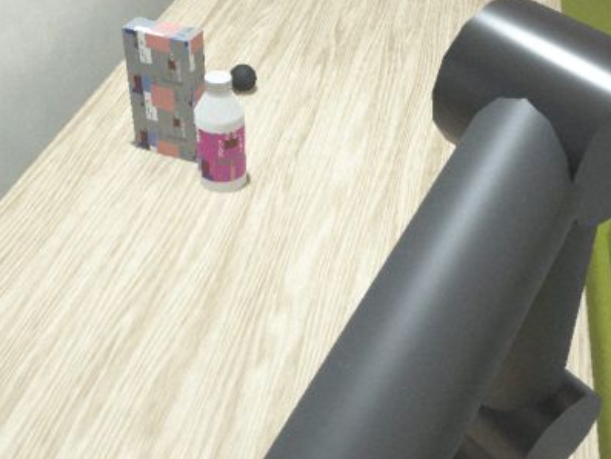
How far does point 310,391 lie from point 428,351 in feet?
0.174

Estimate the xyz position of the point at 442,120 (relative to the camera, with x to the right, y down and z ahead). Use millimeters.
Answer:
(75, -59, 438)

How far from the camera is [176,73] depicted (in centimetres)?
95.0

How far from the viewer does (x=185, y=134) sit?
3.281ft

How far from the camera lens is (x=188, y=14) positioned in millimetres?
1372

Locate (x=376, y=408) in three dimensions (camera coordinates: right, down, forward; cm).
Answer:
(2.8, 7.0, 31.3)

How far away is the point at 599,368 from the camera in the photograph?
1.602 m

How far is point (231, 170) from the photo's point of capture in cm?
95.7

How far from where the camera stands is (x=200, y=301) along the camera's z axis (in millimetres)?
825

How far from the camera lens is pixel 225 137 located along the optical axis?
92.6 centimetres

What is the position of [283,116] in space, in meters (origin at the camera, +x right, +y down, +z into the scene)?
(-0.030, -0.158, 1.119)

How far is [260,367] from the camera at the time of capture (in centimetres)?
75.7

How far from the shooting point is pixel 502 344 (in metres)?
0.346
